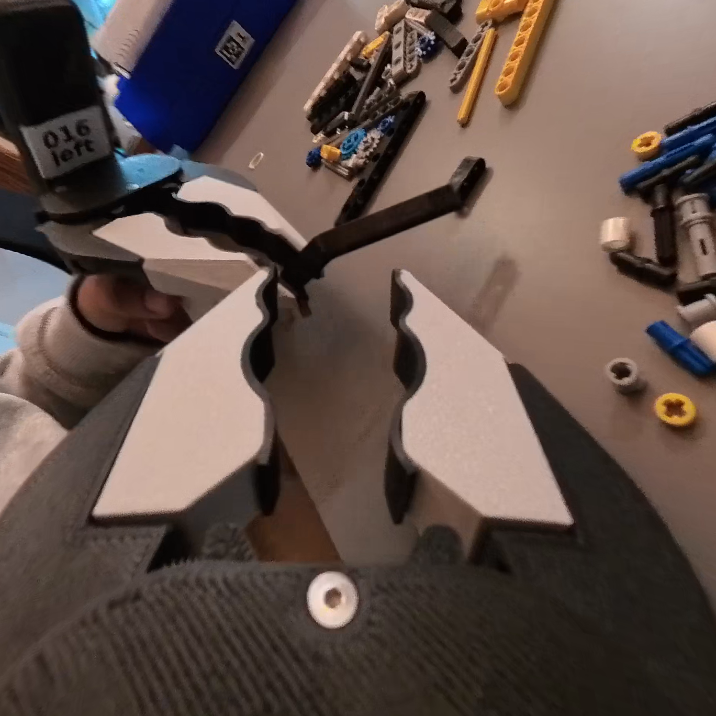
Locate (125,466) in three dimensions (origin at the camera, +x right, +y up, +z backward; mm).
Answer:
(-39, -17, -70)

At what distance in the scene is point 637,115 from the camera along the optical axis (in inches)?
5.45

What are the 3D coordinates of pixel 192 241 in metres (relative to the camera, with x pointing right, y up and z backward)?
(-0.069, 0.050, -0.166)

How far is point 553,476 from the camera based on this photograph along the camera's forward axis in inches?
2.88

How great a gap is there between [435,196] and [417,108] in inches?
4.13

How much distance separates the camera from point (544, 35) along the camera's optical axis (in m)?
0.177

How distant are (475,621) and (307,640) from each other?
19 millimetres

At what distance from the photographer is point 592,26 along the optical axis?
16.1cm

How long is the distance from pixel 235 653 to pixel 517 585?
0.034 metres

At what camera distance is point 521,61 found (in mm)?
172

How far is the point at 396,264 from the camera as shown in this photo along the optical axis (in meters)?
0.193

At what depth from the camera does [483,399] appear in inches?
3.38

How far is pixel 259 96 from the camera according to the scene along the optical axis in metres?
0.413

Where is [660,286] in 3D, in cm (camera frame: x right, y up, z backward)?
(8.3, 2.1, -12.0)

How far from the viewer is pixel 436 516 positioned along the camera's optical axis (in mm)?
74
